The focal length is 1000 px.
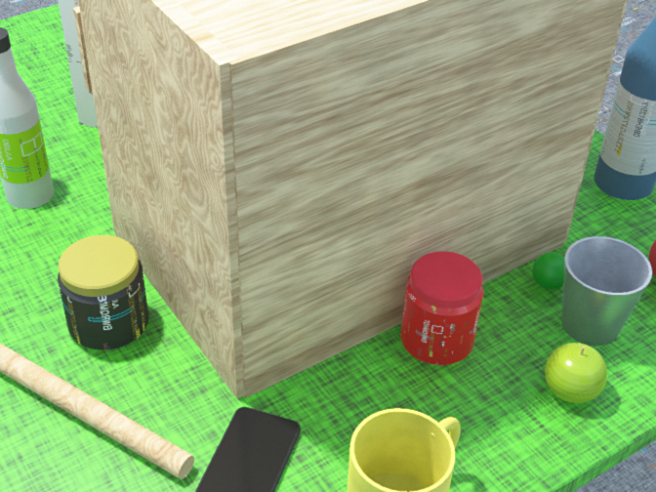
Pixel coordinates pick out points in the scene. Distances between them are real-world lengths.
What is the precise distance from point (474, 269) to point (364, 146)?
209 mm

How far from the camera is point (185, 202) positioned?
0.943m

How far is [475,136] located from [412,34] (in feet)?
0.557

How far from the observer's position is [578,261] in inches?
43.37

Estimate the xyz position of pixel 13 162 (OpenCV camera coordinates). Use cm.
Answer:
(-37.8, -10.0, 119.3)

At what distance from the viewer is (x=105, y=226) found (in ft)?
4.007

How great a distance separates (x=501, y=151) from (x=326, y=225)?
0.214 metres

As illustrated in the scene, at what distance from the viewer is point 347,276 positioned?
1.008 m

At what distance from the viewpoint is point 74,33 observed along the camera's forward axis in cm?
127.4

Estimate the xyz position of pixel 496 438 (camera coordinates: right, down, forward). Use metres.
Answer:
(0.167, 0.192, 1.005)

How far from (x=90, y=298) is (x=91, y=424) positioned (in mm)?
128

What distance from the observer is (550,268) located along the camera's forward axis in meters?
1.134

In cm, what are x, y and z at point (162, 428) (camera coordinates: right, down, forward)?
(-16.6, 18.3, 100.1)

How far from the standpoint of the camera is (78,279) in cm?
101.6

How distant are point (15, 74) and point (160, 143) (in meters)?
0.297

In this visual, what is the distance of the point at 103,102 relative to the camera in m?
1.050

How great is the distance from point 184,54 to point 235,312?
0.259 metres

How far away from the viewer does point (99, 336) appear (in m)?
1.052
